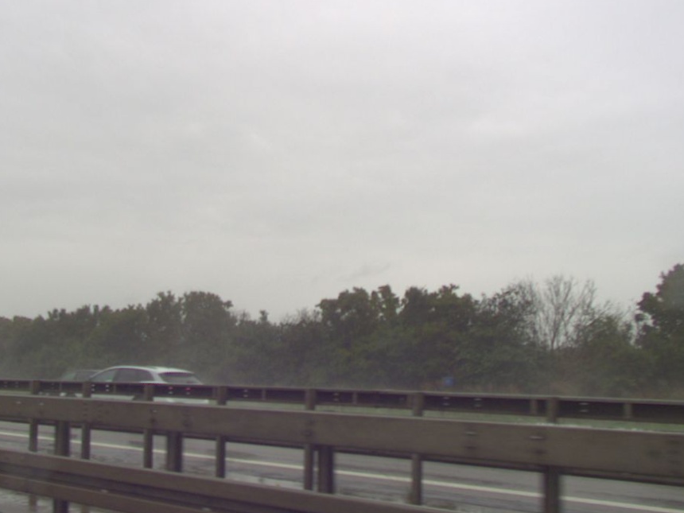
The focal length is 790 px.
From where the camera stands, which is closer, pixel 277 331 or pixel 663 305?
pixel 663 305

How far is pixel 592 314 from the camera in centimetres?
2897

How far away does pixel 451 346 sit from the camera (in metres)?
31.4

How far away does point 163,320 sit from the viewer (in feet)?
143

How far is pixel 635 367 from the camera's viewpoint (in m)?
26.9

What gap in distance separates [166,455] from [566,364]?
19188 millimetres

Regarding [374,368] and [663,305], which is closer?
[663,305]

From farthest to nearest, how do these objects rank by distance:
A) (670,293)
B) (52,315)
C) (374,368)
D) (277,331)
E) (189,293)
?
(52,315) > (189,293) > (277,331) > (374,368) > (670,293)

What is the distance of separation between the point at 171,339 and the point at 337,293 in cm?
1270

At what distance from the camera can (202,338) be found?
133ft

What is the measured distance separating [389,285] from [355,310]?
1.81 m

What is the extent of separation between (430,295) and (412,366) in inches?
136

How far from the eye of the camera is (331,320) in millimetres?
35559

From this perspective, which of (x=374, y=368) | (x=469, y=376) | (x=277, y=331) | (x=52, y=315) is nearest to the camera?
(x=469, y=376)

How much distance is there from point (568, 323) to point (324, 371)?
10.1 metres

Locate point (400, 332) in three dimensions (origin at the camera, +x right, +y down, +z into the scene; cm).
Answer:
(235, 309, 3324)

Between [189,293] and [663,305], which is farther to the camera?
[189,293]

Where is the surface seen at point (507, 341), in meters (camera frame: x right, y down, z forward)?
(6.05, 3.12, 30.26)

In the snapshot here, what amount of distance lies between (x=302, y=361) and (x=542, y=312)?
408 inches

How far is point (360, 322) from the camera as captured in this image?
1311 inches

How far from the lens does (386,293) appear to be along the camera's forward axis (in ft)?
111

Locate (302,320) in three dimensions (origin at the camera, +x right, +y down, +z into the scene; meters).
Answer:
(-1.81, 2.85, 35.60)

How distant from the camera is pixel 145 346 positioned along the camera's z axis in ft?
145
